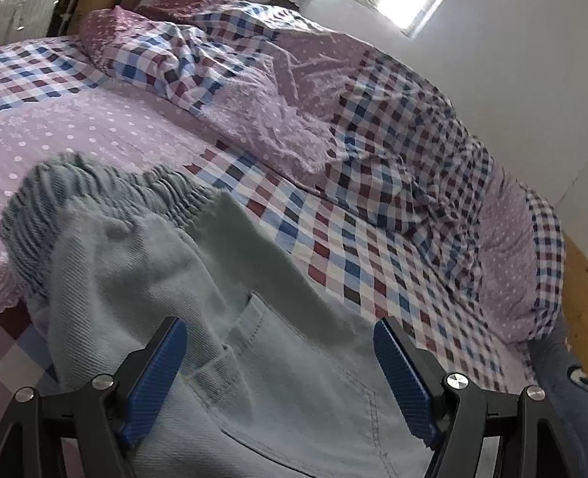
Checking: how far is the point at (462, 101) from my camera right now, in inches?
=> 40.3 inches
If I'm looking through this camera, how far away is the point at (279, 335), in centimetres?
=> 21.2 centimetres
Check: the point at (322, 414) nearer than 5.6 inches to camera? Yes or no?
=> No
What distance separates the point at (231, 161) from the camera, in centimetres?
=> 42.6 centimetres
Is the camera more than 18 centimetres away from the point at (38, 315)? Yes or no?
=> No
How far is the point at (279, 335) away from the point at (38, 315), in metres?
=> 0.163 metres
